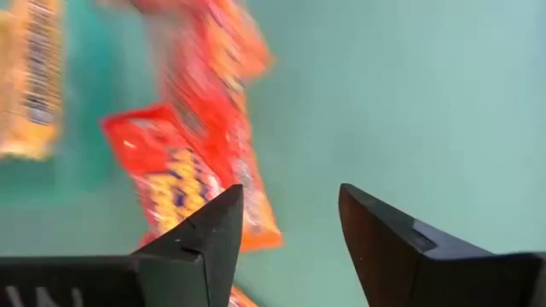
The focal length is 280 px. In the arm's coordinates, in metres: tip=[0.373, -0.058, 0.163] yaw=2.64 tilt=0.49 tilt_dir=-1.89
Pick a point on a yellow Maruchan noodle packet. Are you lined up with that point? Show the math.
Yellow Maruchan noodle packet: pixel (32, 128)
Where the gripper would land: (300, 194)
Gap right in the picture ≈ -0.188 m
Gap up in the picture ≈ 0.047 m
Picture right, in the arm's axes = (cos(yaw), sin(yaw)) = (cos(2.64), sin(2.64)) = (-0.877, 0.481)
Picture up, in the arm's axes = (-sin(yaw), cos(yaw)) = (-0.481, -0.877)
Move = gap right * picture right + gap up * picture up = -0.188 * (-0.877, 0.481) + 0.047 * (-0.481, -0.877) = (0.142, -0.132) m
Goal = tip + move = (0.373, -0.058) + (0.142, -0.132) = (0.515, -0.190) m
Distance to move = sqrt(0.142^2 + (-0.132)^2) = 0.194 m
Lined up (within 0.02 m)? 0.194 >= 0.02, so no
